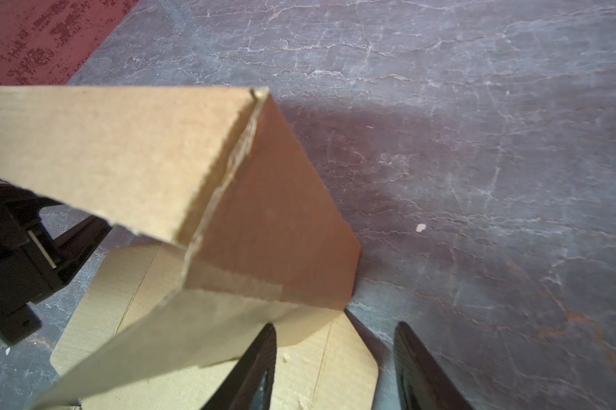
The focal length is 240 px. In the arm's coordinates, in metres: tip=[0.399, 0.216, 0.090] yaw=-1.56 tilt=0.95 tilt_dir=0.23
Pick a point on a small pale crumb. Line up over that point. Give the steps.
Small pale crumb: at (420, 228)
Spot straight below the gripper: (360, 332)
Offset right in the picture ≈ 0.049 m
Offset up in the picture ≈ 0.064 m
Picture right, in the arm's axes = (cos(yaw), sin(yaw)) = (cos(-1.56), sin(-1.56)) = (0.011, -1.000)
Picture up, in the arm's axes = (-sin(yaw), cos(yaw)) = (1.000, 0.011)
Move = offset right · picture right + offset up · picture up = 0.049 · (0.011, -1.000) + 0.064 · (1.000, 0.011) = (0.065, -0.048) m
Target = tip + move = (0.399, 0.216) + (0.065, -0.048) = (0.464, 0.168) m
Length of the move = √(0.065² + (-0.048)²) = 0.081 m
Lined up before moving (within 0.02 m)? 0.081 ≥ 0.02, so no
